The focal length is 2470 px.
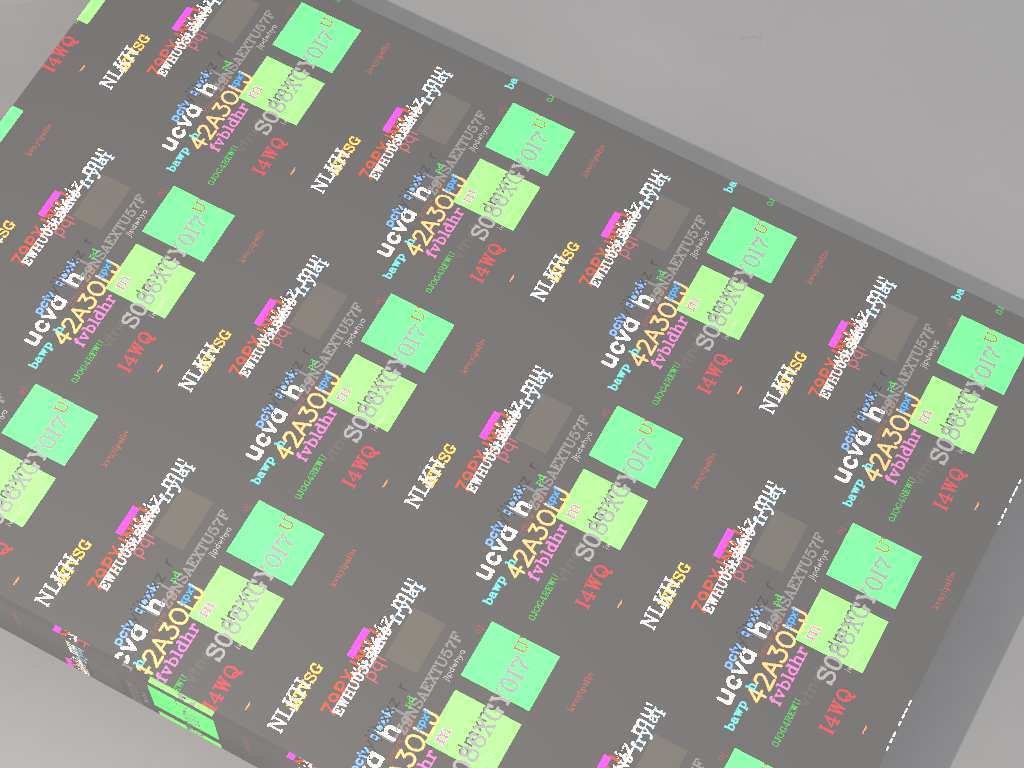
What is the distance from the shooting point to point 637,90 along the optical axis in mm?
615

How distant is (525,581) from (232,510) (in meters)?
0.066

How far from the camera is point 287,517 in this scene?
1.770ft

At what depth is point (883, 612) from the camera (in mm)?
532

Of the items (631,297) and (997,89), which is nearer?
(631,297)

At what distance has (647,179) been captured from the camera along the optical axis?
1.893ft

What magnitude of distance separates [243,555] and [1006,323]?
0.180 metres

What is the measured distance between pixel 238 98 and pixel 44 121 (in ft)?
0.150

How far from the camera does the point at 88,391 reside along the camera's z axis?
55.2 cm

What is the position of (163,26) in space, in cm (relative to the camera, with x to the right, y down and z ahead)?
(-8.4, -8.6, 59.3)

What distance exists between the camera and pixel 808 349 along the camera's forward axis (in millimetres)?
559

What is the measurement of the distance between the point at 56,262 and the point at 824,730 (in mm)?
203

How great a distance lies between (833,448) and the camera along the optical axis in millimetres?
548

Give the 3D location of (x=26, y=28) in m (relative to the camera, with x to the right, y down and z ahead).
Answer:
(-0.122, -0.089, 0.621)

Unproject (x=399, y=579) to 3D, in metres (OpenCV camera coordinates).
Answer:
(-0.024, 0.042, 0.534)

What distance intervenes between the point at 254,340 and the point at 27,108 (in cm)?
8.3

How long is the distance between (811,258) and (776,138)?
0.052m

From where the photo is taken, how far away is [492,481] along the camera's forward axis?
54.4 cm

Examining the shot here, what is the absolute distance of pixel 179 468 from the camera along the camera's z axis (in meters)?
0.544

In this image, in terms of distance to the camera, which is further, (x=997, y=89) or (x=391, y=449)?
(x=997, y=89)
